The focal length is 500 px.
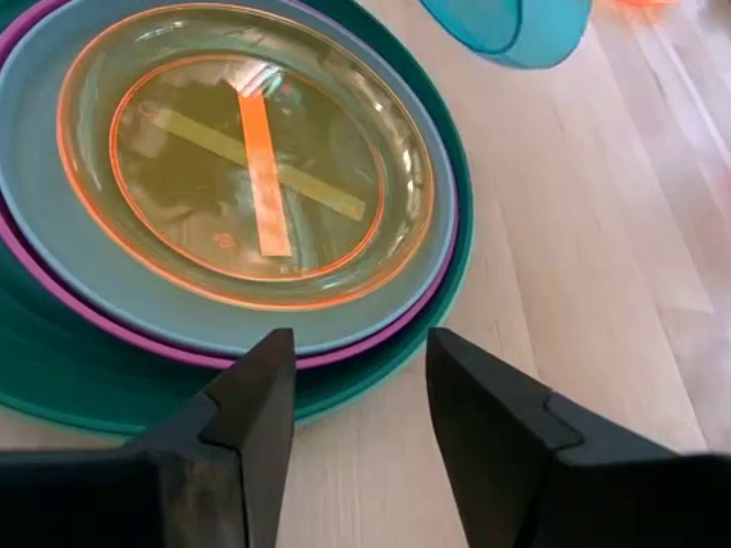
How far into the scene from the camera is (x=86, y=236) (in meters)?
0.152

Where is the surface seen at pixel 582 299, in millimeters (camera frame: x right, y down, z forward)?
(120, 14, 288)

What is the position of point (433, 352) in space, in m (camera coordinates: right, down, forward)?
(0.013, 0.016, 0.100)

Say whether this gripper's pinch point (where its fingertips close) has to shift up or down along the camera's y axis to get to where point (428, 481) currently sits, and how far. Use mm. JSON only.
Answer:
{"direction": "down", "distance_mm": 67}

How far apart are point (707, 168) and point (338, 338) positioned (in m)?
0.375

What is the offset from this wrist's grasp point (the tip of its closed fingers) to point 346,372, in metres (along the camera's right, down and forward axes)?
(-0.007, 0.016, 0.066)

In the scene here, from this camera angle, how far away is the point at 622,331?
28.7cm

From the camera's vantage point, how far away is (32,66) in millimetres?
172

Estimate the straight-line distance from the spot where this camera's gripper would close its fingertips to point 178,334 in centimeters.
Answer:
6.8

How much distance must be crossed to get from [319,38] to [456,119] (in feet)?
0.400

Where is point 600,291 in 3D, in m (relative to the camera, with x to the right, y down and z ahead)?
(0.134, 0.010, 0.297)

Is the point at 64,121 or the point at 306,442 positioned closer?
the point at 64,121

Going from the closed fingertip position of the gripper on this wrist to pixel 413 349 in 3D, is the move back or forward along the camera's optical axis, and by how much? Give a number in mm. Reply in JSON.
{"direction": "forward", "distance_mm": 77}

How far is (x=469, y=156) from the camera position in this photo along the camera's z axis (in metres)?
0.313

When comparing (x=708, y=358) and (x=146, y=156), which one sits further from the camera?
(x=708, y=358)

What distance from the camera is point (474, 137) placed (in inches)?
12.71

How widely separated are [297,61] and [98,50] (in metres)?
0.088

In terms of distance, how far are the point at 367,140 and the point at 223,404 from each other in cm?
18.6

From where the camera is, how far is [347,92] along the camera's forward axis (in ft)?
0.778

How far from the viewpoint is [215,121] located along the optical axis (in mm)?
208

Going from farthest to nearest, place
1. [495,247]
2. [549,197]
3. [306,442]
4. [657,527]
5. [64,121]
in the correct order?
1. [549,197]
2. [495,247]
3. [306,442]
4. [64,121]
5. [657,527]

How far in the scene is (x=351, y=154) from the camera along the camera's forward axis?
0.229 meters

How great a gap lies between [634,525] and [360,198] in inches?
7.11

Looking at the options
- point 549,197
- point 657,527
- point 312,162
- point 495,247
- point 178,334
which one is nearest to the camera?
point 657,527

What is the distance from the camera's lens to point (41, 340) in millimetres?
146

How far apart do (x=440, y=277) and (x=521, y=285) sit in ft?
0.291
